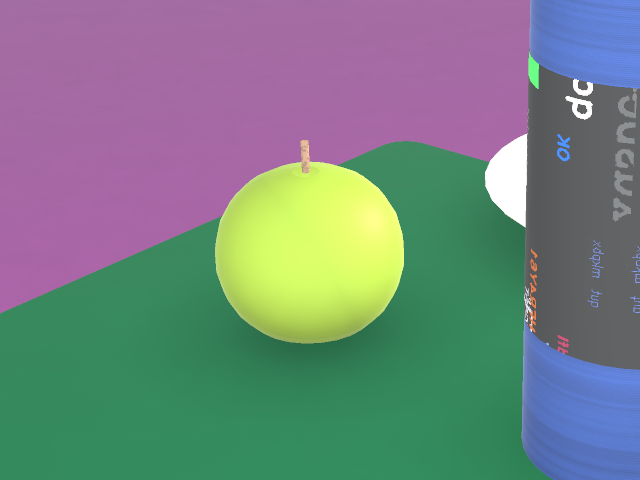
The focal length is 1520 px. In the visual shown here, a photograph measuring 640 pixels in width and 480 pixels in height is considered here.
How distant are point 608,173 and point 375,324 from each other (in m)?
0.148

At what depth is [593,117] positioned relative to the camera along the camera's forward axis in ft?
1.191

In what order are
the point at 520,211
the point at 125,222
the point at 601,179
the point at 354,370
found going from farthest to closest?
the point at 125,222 > the point at 520,211 > the point at 354,370 > the point at 601,179

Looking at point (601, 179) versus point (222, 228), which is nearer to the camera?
point (601, 179)

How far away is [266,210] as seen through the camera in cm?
46.2

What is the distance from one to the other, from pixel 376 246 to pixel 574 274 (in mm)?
94

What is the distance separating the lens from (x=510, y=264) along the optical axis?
53.6 cm

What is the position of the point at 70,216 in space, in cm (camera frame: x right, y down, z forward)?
(-39.4, -3.7, 239.9)

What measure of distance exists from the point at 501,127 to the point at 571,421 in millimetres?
2311

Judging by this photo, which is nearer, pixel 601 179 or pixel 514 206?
pixel 601 179

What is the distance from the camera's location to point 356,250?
1.507 ft

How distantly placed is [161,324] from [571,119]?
18.7 cm

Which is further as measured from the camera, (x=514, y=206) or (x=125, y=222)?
(x=125, y=222)

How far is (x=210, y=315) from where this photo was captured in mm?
509

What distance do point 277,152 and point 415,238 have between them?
2.066 m

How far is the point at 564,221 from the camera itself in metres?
0.380

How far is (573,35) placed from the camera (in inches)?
14.14

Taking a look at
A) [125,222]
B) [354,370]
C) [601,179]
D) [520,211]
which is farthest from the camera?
[125,222]

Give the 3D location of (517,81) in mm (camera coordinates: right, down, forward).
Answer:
(378, -303, 2907)

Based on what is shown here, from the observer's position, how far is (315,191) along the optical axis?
1.522 feet

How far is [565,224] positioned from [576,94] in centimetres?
3.5

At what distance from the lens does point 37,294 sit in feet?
7.056

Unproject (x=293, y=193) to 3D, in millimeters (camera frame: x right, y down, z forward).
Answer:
(-8, -14, 464)
